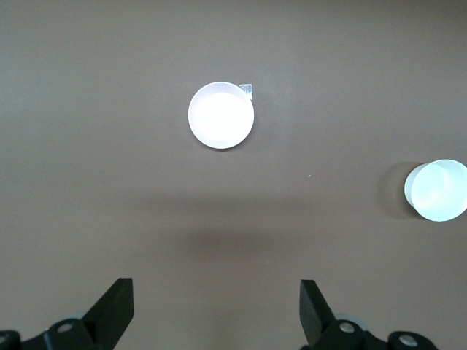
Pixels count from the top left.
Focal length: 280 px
2in of clearance, enough for the white bowl at (221, 113)? Reply YES or NO. Answer: NO
